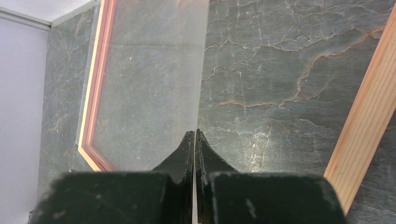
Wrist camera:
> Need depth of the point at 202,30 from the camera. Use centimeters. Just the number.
23.9
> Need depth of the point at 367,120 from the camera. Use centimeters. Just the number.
13.3
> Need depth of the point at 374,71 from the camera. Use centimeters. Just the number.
13.4
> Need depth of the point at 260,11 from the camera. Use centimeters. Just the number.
19.3
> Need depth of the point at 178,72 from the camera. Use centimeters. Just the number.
26.2
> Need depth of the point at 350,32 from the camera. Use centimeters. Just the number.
14.7
